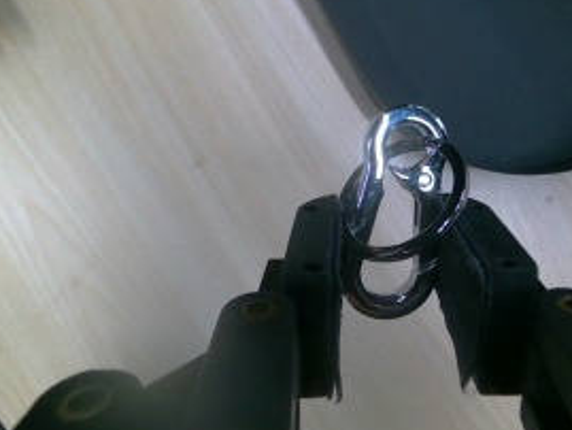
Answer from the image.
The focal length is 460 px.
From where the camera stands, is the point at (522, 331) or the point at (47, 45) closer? The point at (522, 331)
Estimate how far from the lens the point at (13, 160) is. Roughly 23 cm
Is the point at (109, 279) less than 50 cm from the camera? Yep
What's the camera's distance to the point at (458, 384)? Roughly 21 cm
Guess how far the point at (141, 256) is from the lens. Roughly 23 cm
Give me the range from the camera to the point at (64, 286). Roughly 23 cm
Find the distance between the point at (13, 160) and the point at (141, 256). Roughly 7 cm
